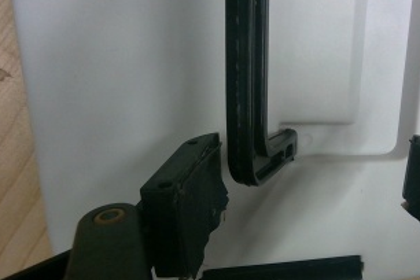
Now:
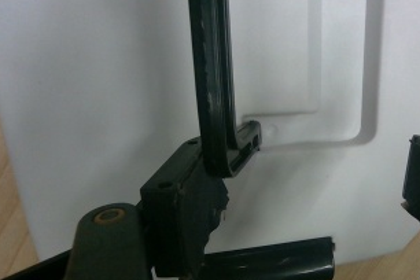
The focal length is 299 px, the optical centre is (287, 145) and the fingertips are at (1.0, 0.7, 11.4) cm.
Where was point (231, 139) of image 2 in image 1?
[259, 145]
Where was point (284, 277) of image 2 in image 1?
out of view
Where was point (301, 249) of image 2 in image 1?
[327, 267]
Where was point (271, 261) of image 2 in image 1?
[295, 278]
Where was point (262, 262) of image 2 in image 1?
[287, 279]
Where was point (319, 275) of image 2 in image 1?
out of view
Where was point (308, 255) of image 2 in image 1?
[335, 274]
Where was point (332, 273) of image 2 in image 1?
out of view
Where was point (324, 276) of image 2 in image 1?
out of view
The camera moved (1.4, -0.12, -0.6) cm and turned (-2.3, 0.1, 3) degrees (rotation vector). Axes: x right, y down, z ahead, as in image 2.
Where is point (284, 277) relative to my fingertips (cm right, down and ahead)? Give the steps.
In image 1: out of view, so can't triangulate
Estimated depth ≈ 13.2 cm
Right of the camera = (x − centre x) × depth / focal length = (284 − 287) × 13.2 / 299 = -0.1 cm
Down from the camera = (y − centre y) × depth / focal length = (277 − 145) × 13.2 / 299 = 5.8 cm
Offset = (right, down, depth) − fingertips = (-0.1, 5.8, 13.2) − (1.0, 0.7, 11.4) = (-1.1, 5.1, 1.8) cm
Is that point where the fingertips would close? no
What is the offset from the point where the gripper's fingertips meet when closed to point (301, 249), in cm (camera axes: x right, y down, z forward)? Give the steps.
In image 1: (327, 267)
Lens distortion: small
With the camera's turn undone = (327, 267) rotated by (2.3, -0.1, -3) degrees = (332, 251)
Parallax in x = 332 − 301 = 31 px
Pixels from centre = 332 − 287 = 45 px
Depth = (focal length × move right − pixels from centre × move ahead) / parallax = (299 × 1.4 − 45 × (-0.6)) / 31 = (418.6 − (-27)) / 31 = 445.6 / 31 = 14.4 cm
Right of the camera = (x − centre x) × depth / focal length = (301 − 287) × 14.4 / 299 = 0.7 cm
Down from the camera = (y − centre y) × depth / focal length = (249 − 145) × 14.4 / 299 = 5.0 cm
Offset = (right, down, depth) − fingertips = (0.7, 5.0, 14.4) − (1.0, 0.7, 11.4) = (-0.3, 4.3, 3.0) cm
Is that point where the fingertips would close? no
